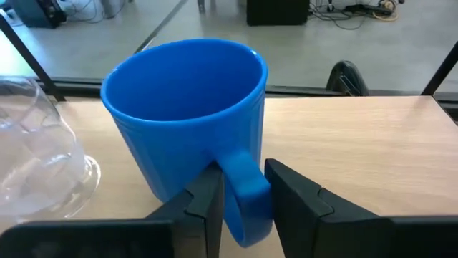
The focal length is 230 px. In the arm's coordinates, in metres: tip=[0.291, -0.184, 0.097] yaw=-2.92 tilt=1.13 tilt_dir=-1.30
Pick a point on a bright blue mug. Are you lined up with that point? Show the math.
Bright blue mug: pixel (182, 93)
Going straight down, the gripper lands at: (250, 167)
Gap right in the picture ≈ -0.044 m
Gap up in the picture ≈ 0.070 m
Picture right, in the arm's axes = (cos(yaw), sin(yaw)) = (cos(-2.92), sin(-2.92)) = (-0.976, -0.220)
Picture up, in the arm's axes = (-sin(yaw), cos(yaw)) = (0.220, -0.976)
Move = gap right × picture right + gap up × picture up = -0.044 × (-0.976, -0.220) + 0.070 × (0.220, -0.976) = (0.058, -0.059) m
New position = tip + move = (0.291, -0.184) + (0.058, -0.059) = (0.349, -0.243) m
Distance to move = √(0.058² + (-0.059)²) = 0.083 m
Lined up (within 0.02 m)? 0.083 ≥ 0.02, so no
